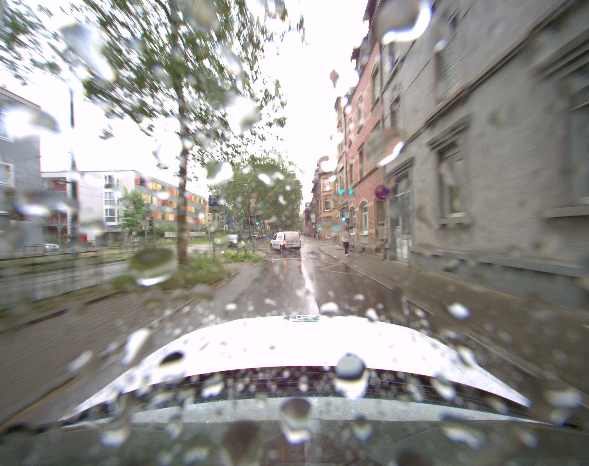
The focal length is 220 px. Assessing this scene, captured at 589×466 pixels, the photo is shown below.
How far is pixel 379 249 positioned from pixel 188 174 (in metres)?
9.90

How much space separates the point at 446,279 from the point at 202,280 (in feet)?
22.3

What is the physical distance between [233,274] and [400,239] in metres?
7.19

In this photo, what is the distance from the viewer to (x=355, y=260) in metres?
11.4

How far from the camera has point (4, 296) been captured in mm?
3784

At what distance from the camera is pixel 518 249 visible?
4315 millimetres

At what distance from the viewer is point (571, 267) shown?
11.1 feet

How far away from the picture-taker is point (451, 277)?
6.08 metres

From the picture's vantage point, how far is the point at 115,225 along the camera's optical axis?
36.6 m

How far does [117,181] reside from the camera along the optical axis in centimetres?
3720

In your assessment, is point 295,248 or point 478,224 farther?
point 295,248

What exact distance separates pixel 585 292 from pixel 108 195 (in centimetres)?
4967

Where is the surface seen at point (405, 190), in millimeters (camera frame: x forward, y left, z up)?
(9055, -4396, 1666)

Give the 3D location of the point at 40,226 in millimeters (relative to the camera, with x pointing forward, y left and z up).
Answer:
(19697, 23111, 492)

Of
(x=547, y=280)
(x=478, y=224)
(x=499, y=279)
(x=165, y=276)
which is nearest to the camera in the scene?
(x=547, y=280)

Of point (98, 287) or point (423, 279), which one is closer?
point (98, 287)

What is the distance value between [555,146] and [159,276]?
28.7 ft

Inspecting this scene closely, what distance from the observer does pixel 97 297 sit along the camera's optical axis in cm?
470

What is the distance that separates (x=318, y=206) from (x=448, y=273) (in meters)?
39.1

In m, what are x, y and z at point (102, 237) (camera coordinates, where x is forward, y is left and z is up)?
(38.67, 34.47, -0.94)

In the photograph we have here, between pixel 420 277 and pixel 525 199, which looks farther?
pixel 420 277

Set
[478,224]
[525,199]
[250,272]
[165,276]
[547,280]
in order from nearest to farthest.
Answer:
[547,280] → [525,199] → [478,224] → [165,276] → [250,272]

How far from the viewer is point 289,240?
19.0 m
